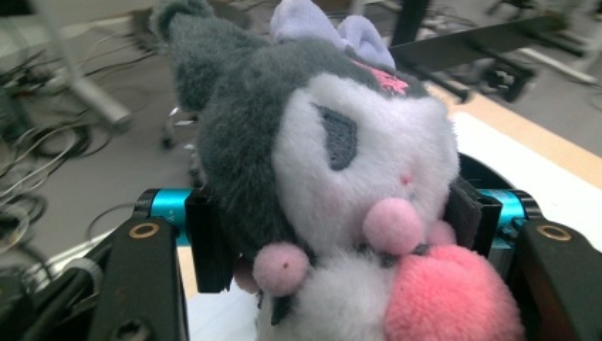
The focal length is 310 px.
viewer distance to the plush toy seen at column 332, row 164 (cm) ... 6.7
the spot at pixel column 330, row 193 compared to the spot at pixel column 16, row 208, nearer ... spot at pixel column 330, row 193
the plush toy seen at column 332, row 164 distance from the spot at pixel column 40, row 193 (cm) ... 129.6
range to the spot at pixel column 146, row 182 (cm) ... 108.9
